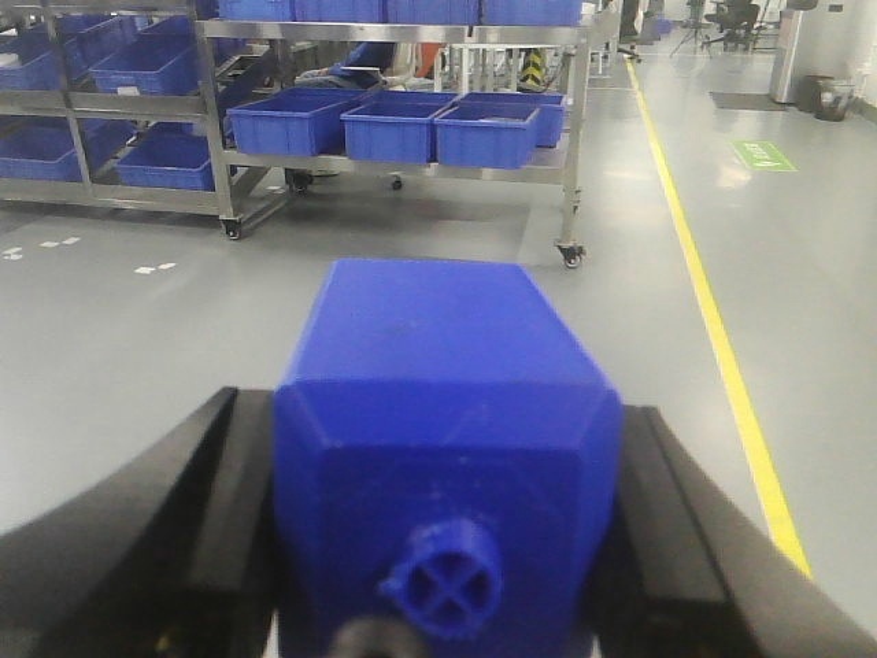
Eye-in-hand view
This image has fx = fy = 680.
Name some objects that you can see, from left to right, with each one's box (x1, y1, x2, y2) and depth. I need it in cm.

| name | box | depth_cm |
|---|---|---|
| blue plastic bin | [0, 119, 134, 182] | 326.9 |
| metal shelving rack | [0, 0, 282, 239] | 281.3 |
| blue plastic bin | [92, 36, 199, 95] | 303.3 |
| blue plastic bin | [115, 129, 214, 191] | 316.6 |
| metal shelving rack | [196, 11, 618, 267] | 252.1 |
| blue plastic bin | [341, 101, 445, 163] | 250.8 |
| blue plastic bin | [363, 90, 458, 106] | 296.8 |
| blue plastic bin | [436, 103, 541, 169] | 243.7 |
| blue plastic bin | [459, 92, 565, 148] | 278.4 |

